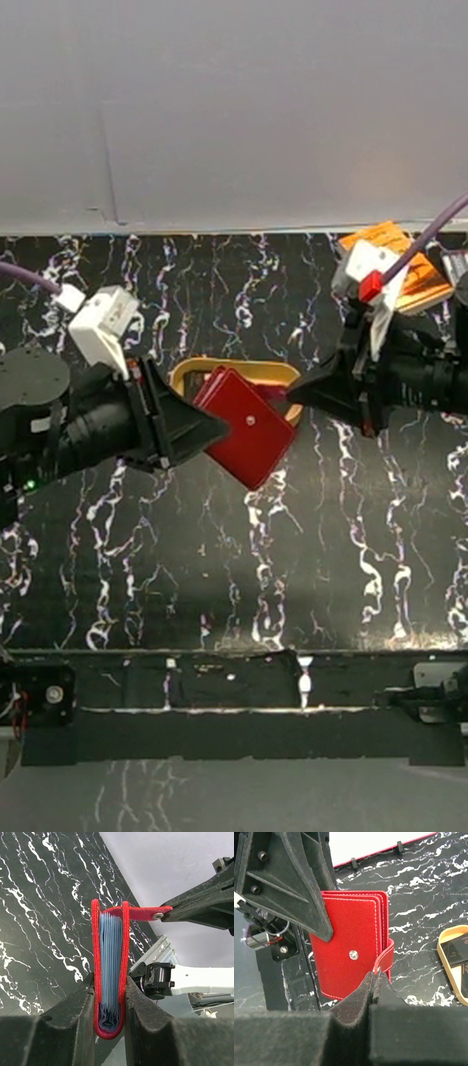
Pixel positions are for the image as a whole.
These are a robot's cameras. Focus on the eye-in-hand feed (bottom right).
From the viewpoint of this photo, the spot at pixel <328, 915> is 7.3 in away.
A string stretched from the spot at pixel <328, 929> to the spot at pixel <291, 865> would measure 2.2 in.
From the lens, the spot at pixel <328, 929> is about 7.3 in away.
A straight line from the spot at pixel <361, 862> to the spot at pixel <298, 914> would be 21.4 in long.
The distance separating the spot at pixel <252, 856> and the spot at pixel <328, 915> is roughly 2.7 in.
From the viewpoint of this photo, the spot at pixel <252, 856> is 6.6 in away.
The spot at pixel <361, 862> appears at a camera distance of 26.4 in.
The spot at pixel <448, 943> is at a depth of 19.0 in.
